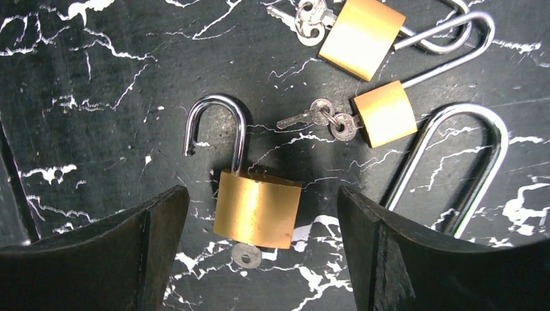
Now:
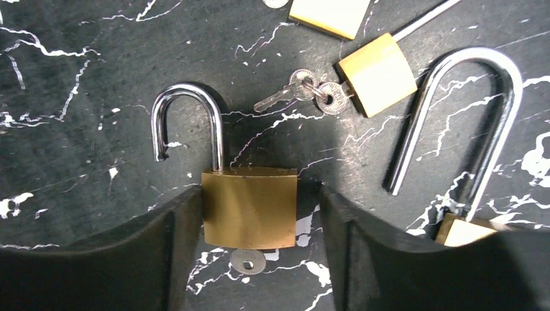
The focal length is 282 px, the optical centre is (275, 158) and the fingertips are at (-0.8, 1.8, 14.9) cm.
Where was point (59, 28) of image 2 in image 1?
[129, 36]
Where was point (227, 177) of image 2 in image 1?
[242, 179]
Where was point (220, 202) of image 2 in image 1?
[232, 199]
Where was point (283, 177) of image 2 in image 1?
[289, 187]
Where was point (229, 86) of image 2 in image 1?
[259, 103]
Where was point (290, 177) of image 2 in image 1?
[295, 188]
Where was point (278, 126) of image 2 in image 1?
[294, 142]
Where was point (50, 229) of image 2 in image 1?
[85, 200]
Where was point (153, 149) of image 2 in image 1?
[184, 145]
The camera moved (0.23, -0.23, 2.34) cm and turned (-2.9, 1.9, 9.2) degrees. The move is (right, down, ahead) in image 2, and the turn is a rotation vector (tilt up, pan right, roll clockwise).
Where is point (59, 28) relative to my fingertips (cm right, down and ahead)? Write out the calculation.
Same point in image 1: (129, 36)
Lens distortion: small
Without the rotation = (129, 36) rotated by (2.9, -1.9, -9.2) degrees = (94, 43)
Shift in x = 94 − 59 = 35 px
Pixels from centre = 94 − 275 = -181 px
Depth = (focal length × move right − pixels from centre × move ahead) / shift = (282 × 0.23 − (-181) × 2.34) / 35 = (64.86 − (-423.54)) / 35 = 488.4 / 35 = 14.0 cm
Right of the camera = (x − centre x) × depth / focal length = (59 − 275) × 14.0 / 282 = -10.7 cm
Down from the camera = (y − centre y) × depth / focal length = (28 − 158) × 14.0 / 282 = -6.5 cm
Offset = (right, down, depth) − fingertips = (-10.7, -6.5, 14.0) − (-0.8, 1.8, 14.9) = (-9.9, -8.3, -0.9) cm
Is that point where the fingertips would close? no
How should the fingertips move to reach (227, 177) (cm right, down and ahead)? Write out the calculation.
Same point in image 1: (242, 179)
Lens distortion: small
Without the rotation = (242, 179) rotated by (2.9, -1.9, -9.2) degrees = (235, 171)
Shift in x = 235 − 227 = 8 px, too small to triangulate
Depth ≈ 13.4 cm
Right of the camera = (x − centre x) × depth / focal length = (227 − 275) × 13.4 / 282 = -2.3 cm
Down from the camera = (y − centre y) × depth / focal length = (177 − 158) × 13.4 / 282 = 0.9 cm
Offset = (right, down, depth) − fingertips = (-2.3, 0.9, 13.4) − (-0.8, 1.8, 14.9) = (-1.5, -0.9, -1.5) cm
Is that point where the fingertips would close? maybe
